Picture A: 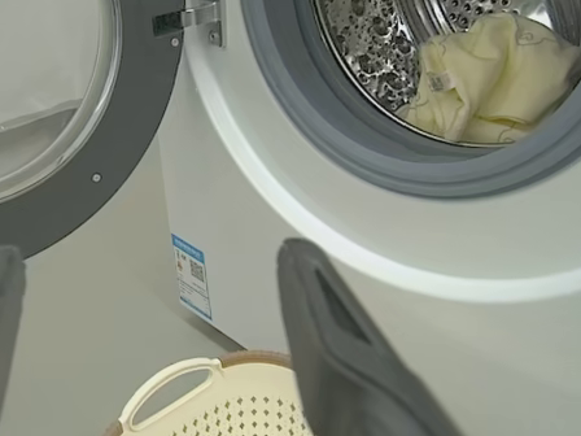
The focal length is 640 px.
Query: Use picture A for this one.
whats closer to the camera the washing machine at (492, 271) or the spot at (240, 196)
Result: the washing machine at (492, 271)
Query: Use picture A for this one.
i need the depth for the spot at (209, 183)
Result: approximately 668 millimetres
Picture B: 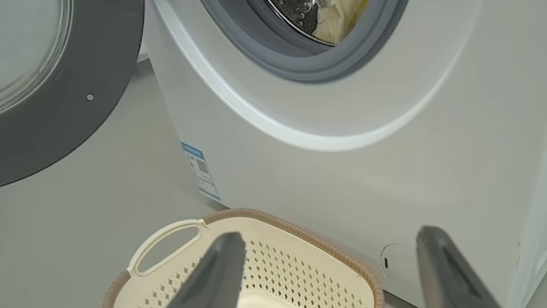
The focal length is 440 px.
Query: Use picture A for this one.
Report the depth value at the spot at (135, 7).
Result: approximately 510 millimetres
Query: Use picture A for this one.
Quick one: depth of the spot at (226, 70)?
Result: approximately 597 millimetres
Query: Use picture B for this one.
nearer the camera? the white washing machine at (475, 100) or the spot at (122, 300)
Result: the white washing machine at (475, 100)
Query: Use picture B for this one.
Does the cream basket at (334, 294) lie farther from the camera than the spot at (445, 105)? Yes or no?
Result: yes
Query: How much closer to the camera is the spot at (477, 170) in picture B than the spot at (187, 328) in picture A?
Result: 474 millimetres
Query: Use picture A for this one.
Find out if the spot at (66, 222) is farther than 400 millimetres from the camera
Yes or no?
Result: yes
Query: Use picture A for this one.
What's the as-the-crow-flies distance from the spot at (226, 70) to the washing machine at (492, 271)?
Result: approximately 282 millimetres
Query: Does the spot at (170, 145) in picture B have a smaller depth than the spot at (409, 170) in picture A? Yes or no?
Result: no
